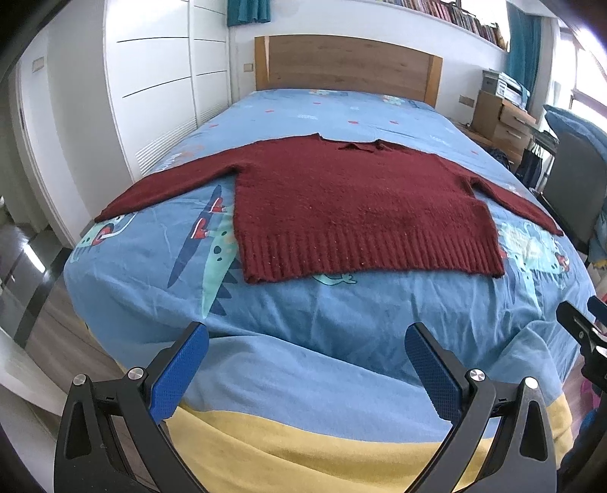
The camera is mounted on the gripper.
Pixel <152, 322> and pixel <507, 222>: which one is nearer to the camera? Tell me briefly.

Of pixel <507, 222> and pixel <152, 322>, the one nearer the lens is pixel <152, 322>.

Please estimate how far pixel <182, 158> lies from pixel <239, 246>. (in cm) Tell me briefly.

Straight-line distance, pixel <182, 158> to pixel <239, 246>: 45.2 centimeters.

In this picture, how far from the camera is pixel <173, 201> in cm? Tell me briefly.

From the viewpoint of this photo, pixel <173, 201> is 39.3 centimeters away.

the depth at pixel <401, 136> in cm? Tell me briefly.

From the lens, pixel <401, 136> is about 69.9 centimeters away.

